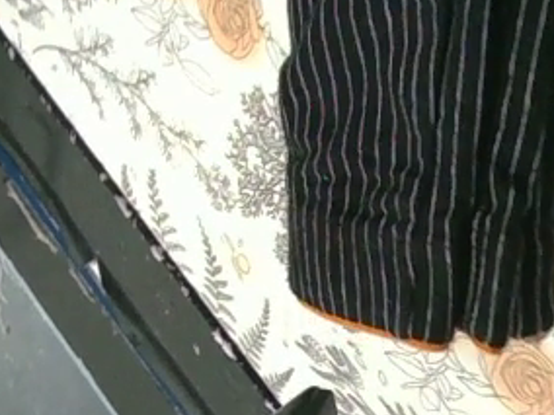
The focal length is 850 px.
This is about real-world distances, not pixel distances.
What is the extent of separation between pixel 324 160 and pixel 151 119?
12.7 cm

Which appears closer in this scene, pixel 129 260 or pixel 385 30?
pixel 385 30

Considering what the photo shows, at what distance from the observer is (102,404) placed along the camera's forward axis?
45.5 centimetres

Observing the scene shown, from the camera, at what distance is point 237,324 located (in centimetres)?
34.0

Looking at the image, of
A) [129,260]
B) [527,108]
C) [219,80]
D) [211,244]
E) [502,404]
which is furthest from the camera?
[129,260]

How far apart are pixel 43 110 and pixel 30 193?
5.2cm

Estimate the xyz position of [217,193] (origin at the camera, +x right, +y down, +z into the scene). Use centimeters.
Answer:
(-2.0, -0.4, 32.0)

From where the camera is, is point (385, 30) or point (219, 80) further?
point (219, 80)

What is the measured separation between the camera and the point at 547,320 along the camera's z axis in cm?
20.7

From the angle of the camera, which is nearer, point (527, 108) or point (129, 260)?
point (527, 108)

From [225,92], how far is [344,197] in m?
0.087

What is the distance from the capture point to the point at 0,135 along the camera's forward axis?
1.446ft

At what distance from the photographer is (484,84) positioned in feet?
0.620

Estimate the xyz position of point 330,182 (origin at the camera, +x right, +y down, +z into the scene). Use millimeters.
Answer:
(15, -6, 226)

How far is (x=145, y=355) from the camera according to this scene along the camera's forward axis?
0.401 metres

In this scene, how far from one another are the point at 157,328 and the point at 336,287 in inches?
7.10

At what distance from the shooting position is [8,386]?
556mm

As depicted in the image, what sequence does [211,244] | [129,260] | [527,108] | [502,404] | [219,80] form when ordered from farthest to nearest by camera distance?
[129,260] → [211,244] → [219,80] → [502,404] → [527,108]

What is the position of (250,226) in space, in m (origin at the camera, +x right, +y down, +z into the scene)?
(-0.008, 0.007, 0.311)

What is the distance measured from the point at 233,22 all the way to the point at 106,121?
100 millimetres

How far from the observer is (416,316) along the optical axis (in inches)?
8.17

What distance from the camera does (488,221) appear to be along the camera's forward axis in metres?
0.196

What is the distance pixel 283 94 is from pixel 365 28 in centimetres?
3.5
